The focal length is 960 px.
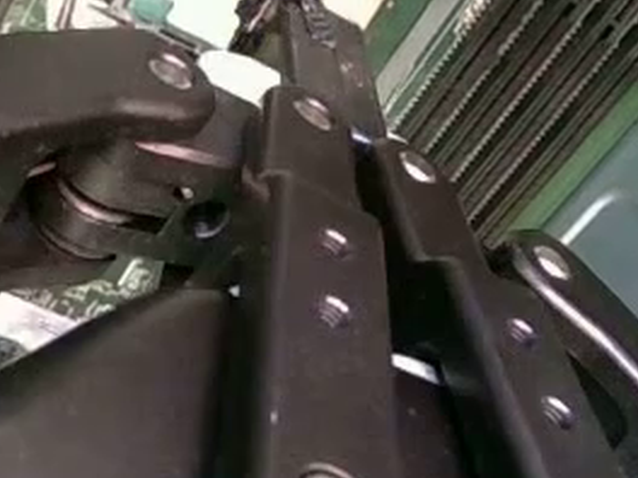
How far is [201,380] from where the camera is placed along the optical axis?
8.1 cm

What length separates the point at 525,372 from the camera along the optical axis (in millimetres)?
96

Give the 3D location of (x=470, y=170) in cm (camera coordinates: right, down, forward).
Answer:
(3.5, -1.6, 22.6)

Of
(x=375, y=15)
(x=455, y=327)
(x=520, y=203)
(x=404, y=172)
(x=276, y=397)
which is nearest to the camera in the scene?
(x=276, y=397)

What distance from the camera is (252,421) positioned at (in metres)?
0.07

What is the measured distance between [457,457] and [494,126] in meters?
0.14

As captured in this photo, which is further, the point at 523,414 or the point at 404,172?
the point at 404,172

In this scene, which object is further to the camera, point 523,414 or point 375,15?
point 375,15

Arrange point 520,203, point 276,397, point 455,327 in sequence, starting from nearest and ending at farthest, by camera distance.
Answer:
point 276,397
point 455,327
point 520,203

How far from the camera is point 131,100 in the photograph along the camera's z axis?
0.345 feet

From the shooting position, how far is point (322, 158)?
0.378 ft

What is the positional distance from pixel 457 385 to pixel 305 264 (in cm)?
2.0

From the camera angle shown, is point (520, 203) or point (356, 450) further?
point (520, 203)

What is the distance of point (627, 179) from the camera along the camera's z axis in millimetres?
222

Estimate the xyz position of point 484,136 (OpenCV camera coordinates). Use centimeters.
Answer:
(3.7, -2.4, 22.1)

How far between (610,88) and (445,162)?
0.129 feet

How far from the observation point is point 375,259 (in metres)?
0.10

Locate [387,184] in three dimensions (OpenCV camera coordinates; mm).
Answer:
(9, -7, 126)

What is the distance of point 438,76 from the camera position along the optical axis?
21.1cm

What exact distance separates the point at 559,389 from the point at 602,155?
14.1cm

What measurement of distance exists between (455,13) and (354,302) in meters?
0.13

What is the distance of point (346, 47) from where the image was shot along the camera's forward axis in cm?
15.8

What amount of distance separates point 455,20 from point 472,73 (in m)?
0.01
